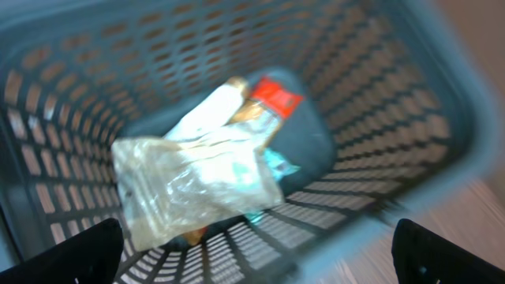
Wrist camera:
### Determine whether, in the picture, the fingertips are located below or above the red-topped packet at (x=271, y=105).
Below

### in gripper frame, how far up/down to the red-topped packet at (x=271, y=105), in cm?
Down 6 cm

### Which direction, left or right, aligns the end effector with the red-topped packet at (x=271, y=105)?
Right

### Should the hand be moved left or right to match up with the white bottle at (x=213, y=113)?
Left

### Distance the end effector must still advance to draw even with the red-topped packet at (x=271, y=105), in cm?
35 cm

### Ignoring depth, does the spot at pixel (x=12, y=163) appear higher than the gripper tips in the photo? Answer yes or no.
Yes

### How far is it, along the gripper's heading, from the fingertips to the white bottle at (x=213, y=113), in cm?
33 cm

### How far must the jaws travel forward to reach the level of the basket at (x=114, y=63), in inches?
9 in

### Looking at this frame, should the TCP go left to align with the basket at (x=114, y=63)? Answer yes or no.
Yes

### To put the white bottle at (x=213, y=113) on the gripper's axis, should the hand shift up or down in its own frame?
Down

